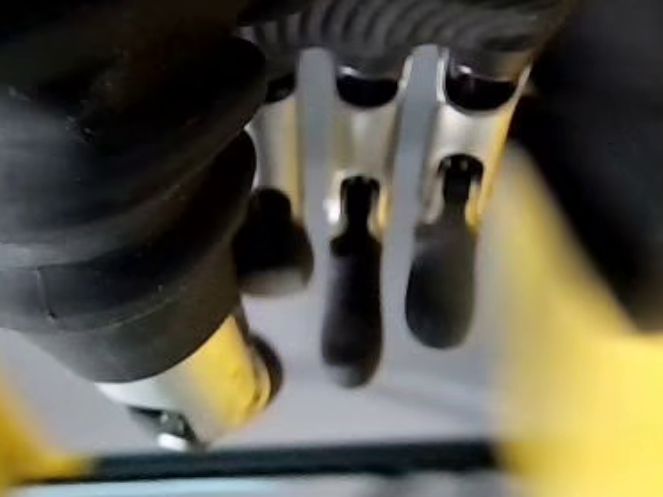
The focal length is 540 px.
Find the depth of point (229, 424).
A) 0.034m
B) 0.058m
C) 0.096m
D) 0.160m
C) 0.096m
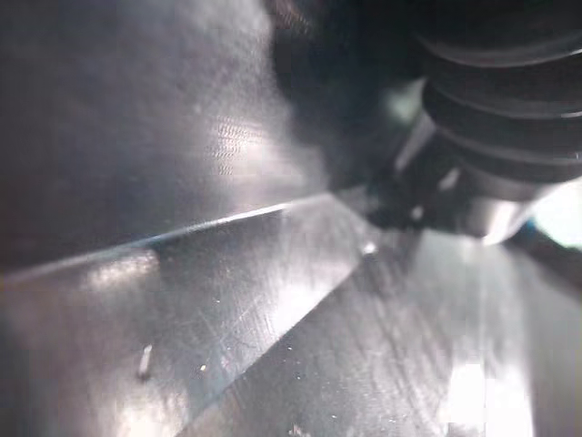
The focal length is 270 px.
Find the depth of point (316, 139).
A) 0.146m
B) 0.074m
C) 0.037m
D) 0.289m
B) 0.074m
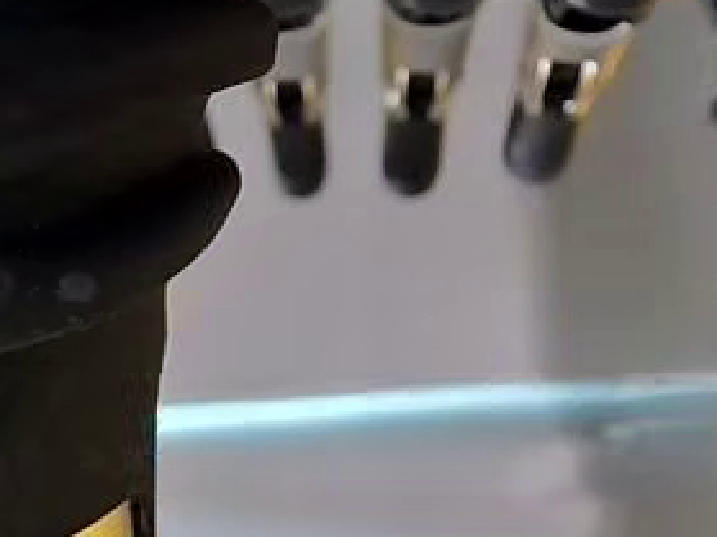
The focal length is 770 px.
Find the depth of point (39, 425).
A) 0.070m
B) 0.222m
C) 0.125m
A) 0.070m
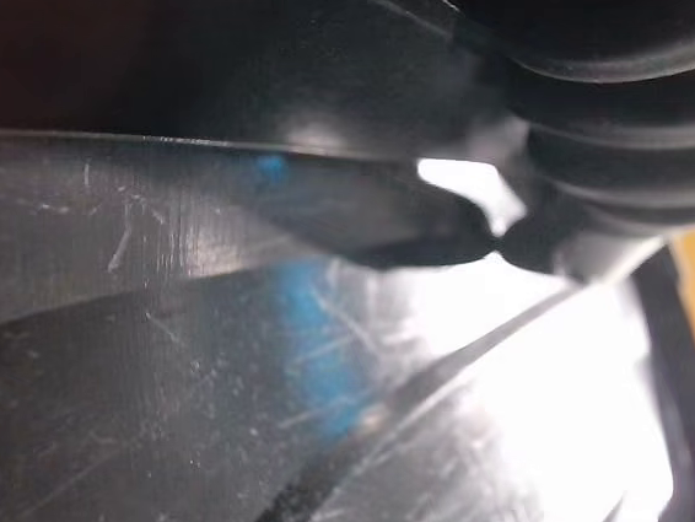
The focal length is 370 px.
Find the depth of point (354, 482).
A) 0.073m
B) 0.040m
A) 0.073m
